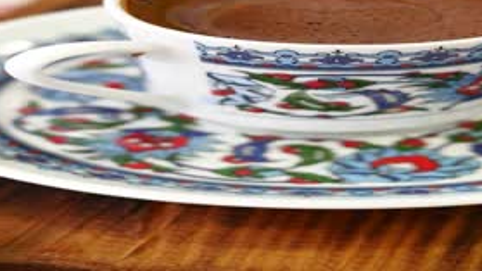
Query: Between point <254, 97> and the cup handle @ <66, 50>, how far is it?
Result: 2.6 centimetres
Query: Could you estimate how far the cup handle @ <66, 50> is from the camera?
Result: 30.2 centimetres
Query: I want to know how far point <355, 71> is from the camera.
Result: 30.3 centimetres
